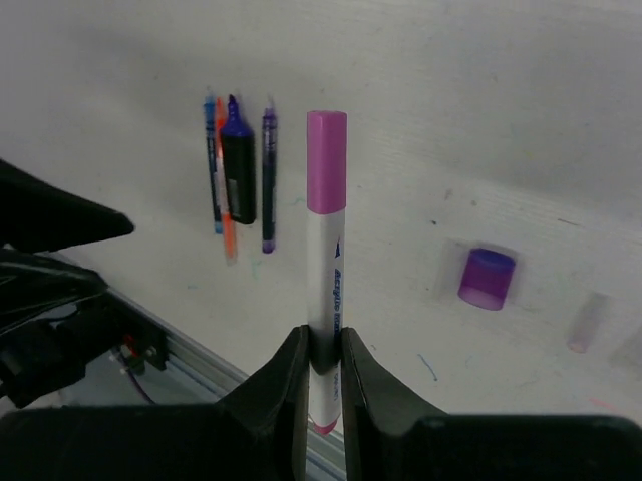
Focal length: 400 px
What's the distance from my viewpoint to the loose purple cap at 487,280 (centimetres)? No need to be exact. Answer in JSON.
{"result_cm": 23}

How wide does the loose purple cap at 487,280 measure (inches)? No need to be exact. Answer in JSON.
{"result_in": 1}

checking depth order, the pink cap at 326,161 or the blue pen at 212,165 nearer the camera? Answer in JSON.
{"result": "pink cap"}

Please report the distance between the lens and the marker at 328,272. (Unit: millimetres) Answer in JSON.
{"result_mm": 132}

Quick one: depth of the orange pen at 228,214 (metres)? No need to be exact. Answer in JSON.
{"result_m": 0.34}

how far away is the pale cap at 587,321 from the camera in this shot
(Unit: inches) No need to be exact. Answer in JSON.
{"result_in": 9}

